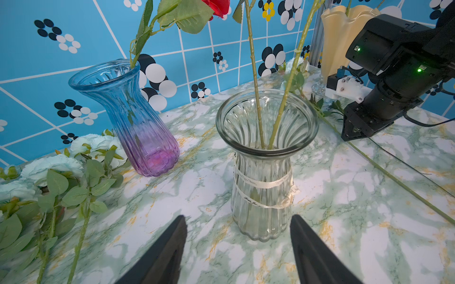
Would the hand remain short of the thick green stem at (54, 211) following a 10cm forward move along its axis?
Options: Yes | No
Yes
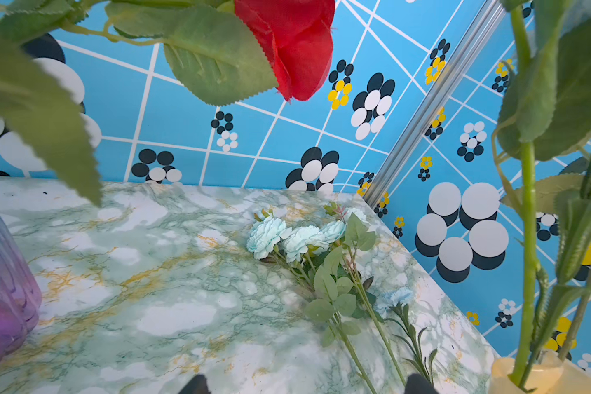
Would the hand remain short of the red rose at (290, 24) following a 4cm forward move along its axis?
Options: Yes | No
Yes
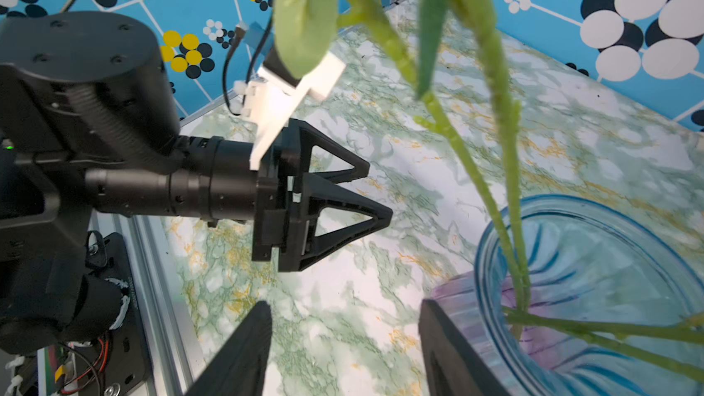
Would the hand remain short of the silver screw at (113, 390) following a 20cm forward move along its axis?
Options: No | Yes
No
